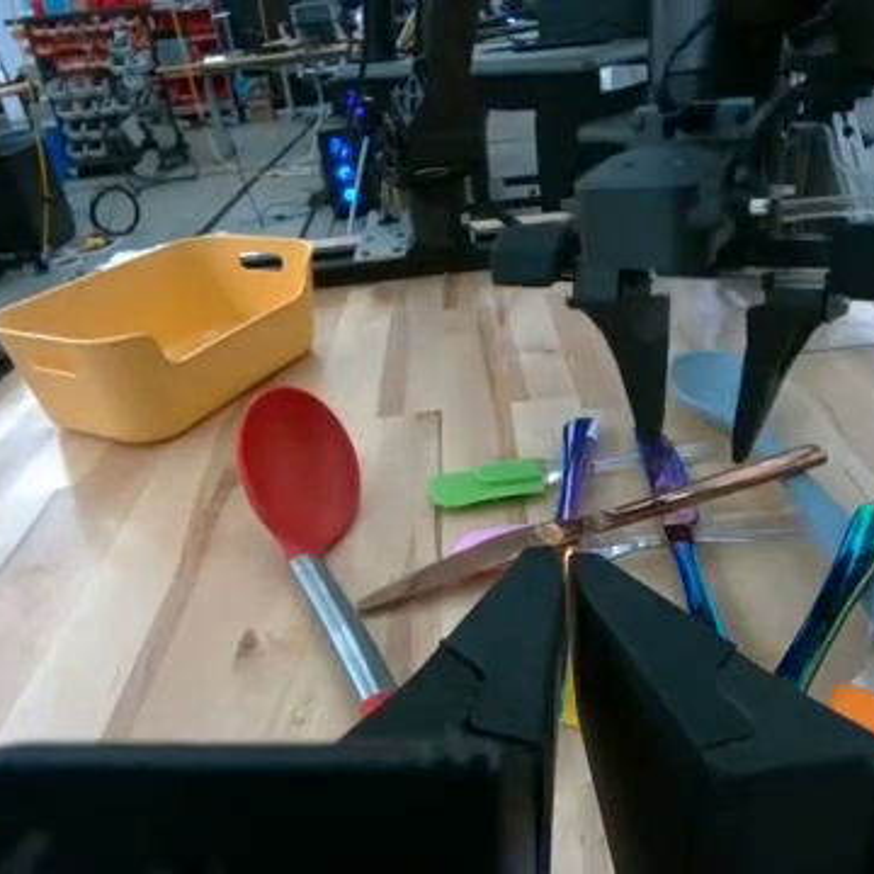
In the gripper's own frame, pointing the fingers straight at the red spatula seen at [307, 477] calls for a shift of 4 in left and 3 in down.
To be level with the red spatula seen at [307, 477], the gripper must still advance 10 in.
